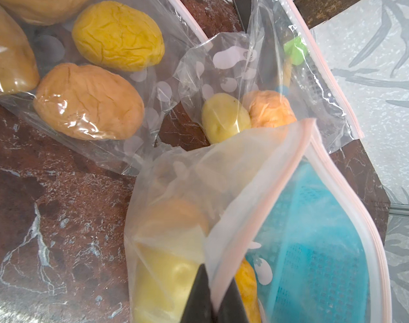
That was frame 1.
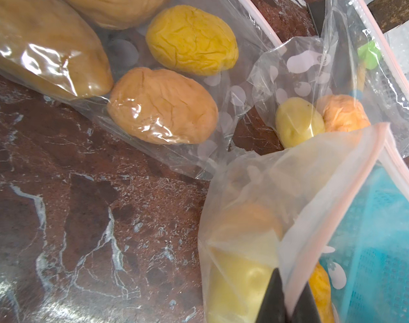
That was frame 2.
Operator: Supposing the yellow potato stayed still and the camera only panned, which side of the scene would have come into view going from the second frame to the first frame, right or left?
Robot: right
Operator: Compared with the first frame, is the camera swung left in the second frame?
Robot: yes
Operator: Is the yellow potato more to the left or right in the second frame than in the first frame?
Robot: right
